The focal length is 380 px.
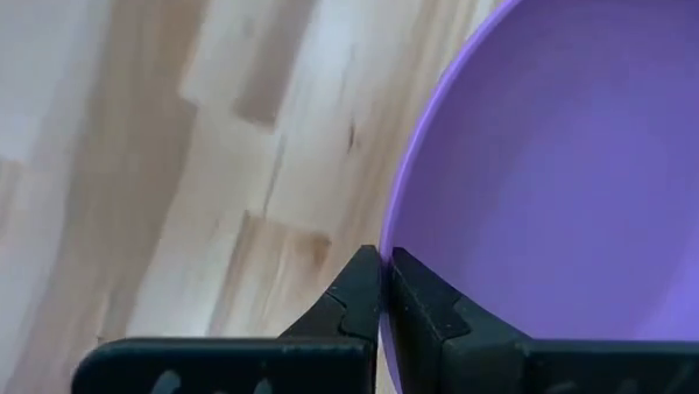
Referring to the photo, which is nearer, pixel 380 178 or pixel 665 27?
pixel 665 27

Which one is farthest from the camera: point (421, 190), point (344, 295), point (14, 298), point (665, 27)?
point (14, 298)

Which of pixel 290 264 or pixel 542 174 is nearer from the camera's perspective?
pixel 542 174

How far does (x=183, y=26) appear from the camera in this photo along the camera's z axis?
0.17 metres

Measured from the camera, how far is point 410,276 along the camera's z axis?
8.3cm

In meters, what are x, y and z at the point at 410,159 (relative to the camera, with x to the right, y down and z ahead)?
(0.017, -0.010, 0.104)

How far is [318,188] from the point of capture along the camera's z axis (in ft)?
0.61

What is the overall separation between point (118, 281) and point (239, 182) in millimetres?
67

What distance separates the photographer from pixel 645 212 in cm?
15.8

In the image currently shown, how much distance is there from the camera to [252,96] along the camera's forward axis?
17.6cm

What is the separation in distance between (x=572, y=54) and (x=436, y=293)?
102 mm

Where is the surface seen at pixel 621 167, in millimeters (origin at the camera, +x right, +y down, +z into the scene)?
(109, -12, 149)

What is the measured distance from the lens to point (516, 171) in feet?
0.43

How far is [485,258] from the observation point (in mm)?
132

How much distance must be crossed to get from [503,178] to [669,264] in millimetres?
101

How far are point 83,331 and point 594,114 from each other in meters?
0.22

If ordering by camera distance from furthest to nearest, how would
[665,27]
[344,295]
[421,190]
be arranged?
1. [665,27]
2. [421,190]
3. [344,295]

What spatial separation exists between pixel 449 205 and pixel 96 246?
5.81 inches

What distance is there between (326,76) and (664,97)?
141mm

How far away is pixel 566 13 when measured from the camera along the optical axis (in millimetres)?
119

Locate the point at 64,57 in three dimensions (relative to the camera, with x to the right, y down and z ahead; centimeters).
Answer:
(-11.7, -5.7, 15.5)

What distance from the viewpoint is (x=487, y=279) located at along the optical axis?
0.13 m

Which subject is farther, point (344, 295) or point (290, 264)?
point (290, 264)
